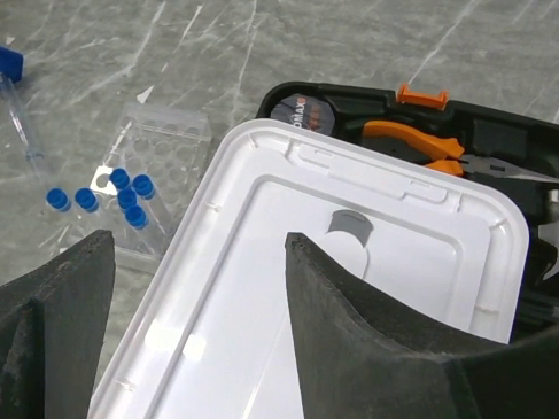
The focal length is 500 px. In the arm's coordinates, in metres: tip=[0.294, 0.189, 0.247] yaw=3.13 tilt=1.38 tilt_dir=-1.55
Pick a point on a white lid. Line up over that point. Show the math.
White lid: at (195, 397)
Where the gripper would land: (251, 356)
Gap right in the picture ≈ -0.036 m
Gap up in the picture ≈ -0.024 m
Picture right, in the arm's axes = (cos(yaw), sin(yaw)) = (cos(3.13), sin(3.13)) = (-1.000, 0.012)
Picture up, in the arm's axes = (-sin(yaw), cos(yaw)) = (-0.012, -1.000)
Move = gap right * picture right + gap up * picture up = -0.036 * (-1.000, 0.012) + (-0.024) * (-0.012, -1.000) = (0.036, 0.024) m
Target = tip + move = (0.294, 0.189) + (0.036, 0.024) = (0.330, 0.213) m
Distance to move = sqrt(0.036^2 + 0.024^2) = 0.043 m
Lined up already (within 0.02 m)? 0.043 >= 0.02, so no
